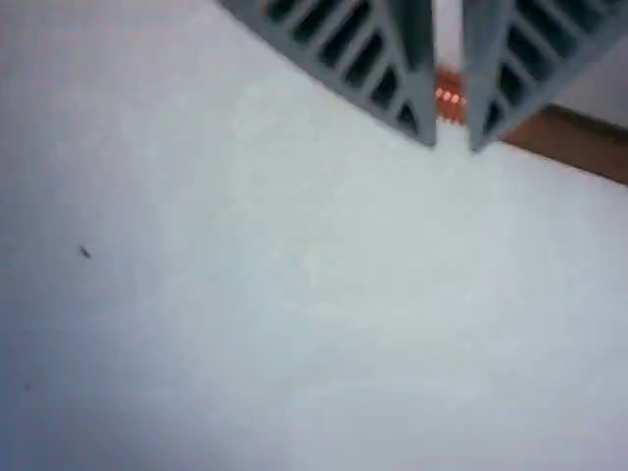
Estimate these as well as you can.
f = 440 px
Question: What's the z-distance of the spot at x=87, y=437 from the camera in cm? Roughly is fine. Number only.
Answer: 16

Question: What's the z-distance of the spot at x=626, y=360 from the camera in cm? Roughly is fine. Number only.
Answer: 17

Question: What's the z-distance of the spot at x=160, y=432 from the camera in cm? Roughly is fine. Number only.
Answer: 16

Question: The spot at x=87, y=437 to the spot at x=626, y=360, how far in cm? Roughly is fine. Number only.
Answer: 20

